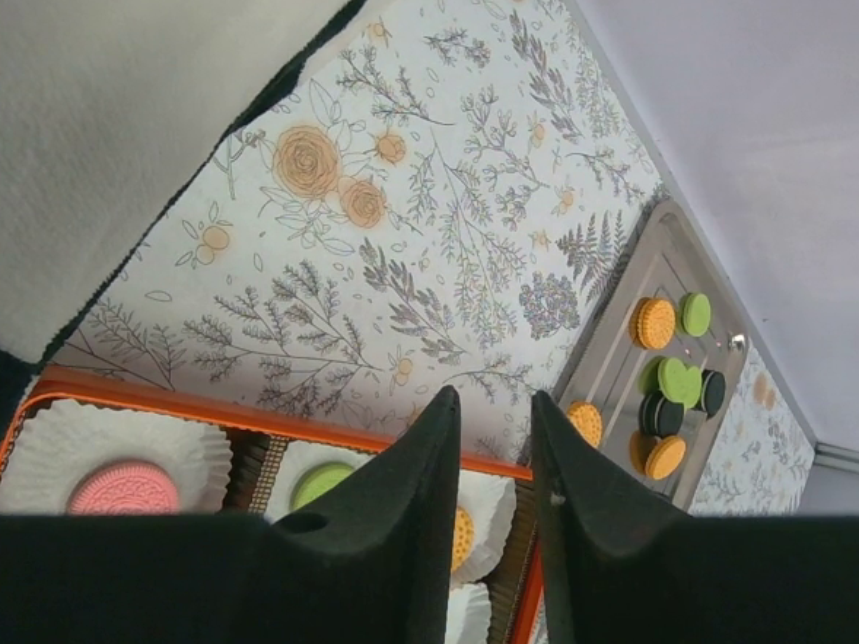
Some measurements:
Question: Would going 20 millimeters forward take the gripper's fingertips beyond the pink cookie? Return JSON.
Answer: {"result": false}

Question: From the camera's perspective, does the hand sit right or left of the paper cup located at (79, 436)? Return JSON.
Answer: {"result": "right"}

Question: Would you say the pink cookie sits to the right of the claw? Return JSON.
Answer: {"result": false}

